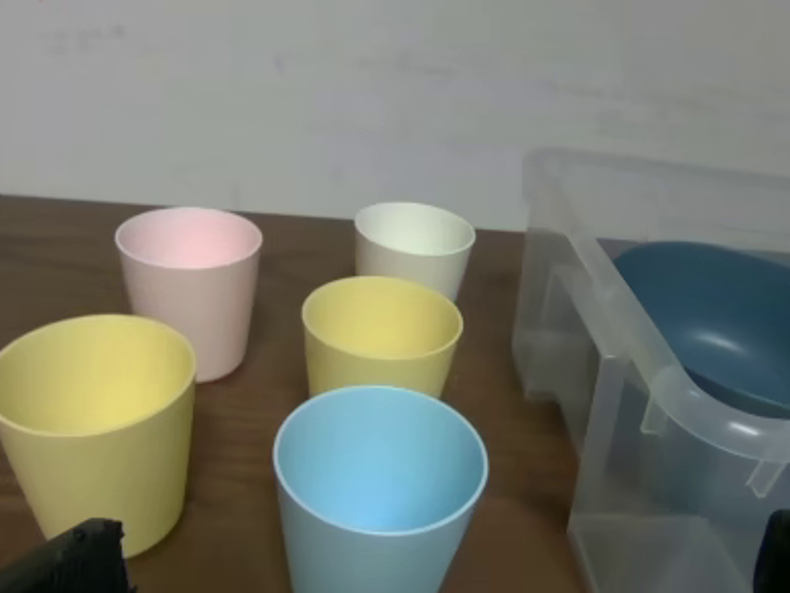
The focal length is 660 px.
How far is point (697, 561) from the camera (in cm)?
23.3
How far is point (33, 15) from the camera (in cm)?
49.4
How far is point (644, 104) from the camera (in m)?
0.584
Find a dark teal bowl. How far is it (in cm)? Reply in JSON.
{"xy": [786, 348], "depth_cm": 40.0}
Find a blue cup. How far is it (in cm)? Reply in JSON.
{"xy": [380, 455], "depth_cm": 27.7}
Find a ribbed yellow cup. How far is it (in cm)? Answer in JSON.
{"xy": [380, 323], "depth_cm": 35.1}
